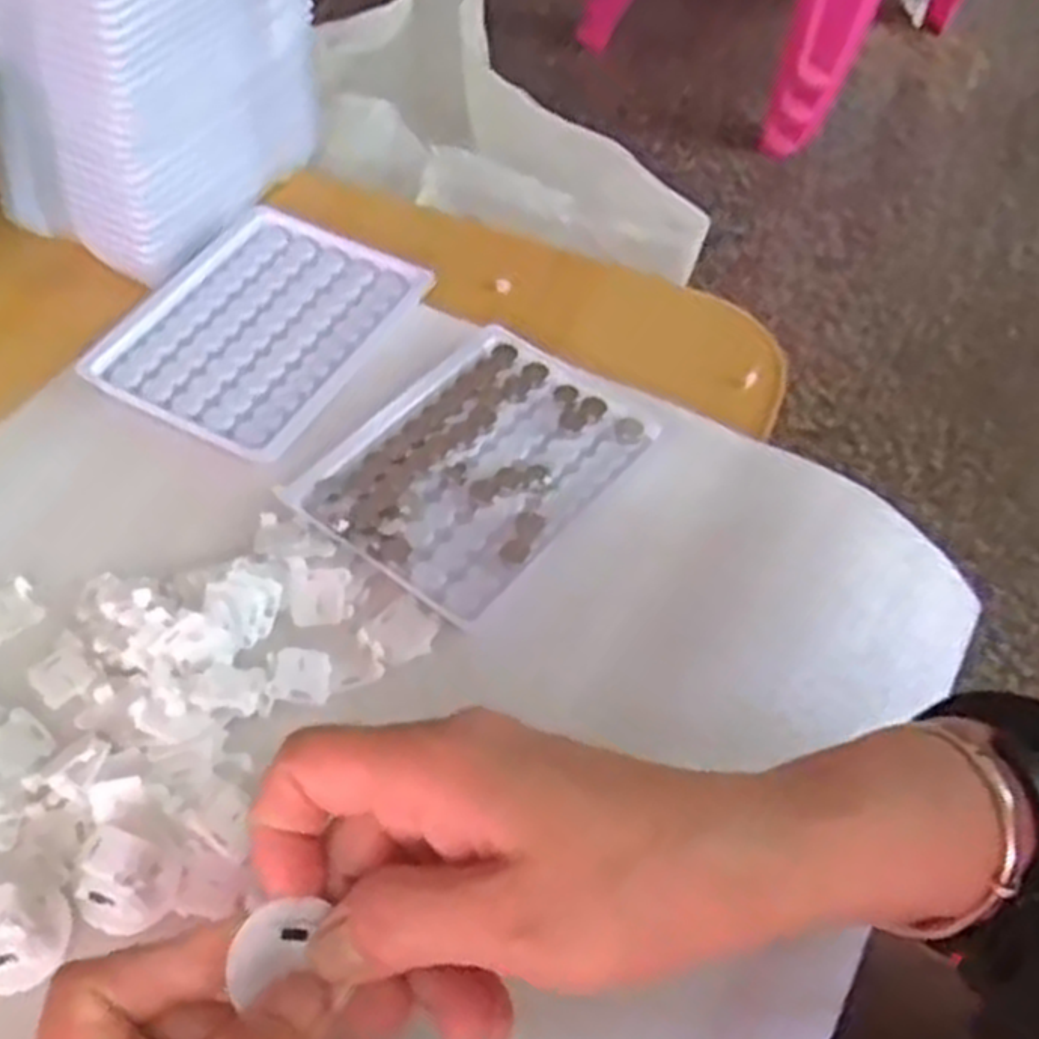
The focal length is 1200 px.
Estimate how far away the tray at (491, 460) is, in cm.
45.7
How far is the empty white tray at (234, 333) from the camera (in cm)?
50.1
